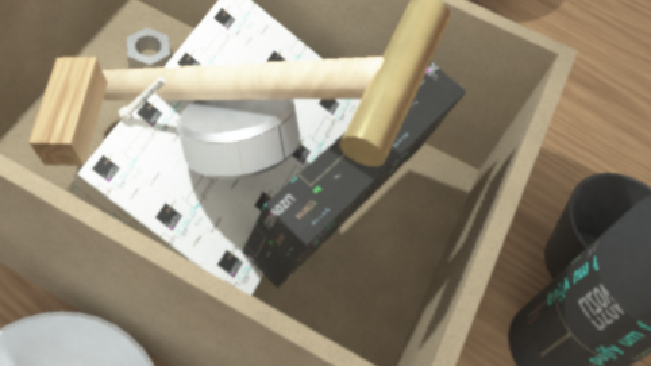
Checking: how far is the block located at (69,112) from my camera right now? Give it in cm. Approx. 52.0 cm.
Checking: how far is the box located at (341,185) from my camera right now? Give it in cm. Approx. 50.3 cm.
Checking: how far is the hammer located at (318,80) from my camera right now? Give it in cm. Approx. 47.1 cm.
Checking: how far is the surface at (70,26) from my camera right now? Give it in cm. Approx. 66.4 cm.
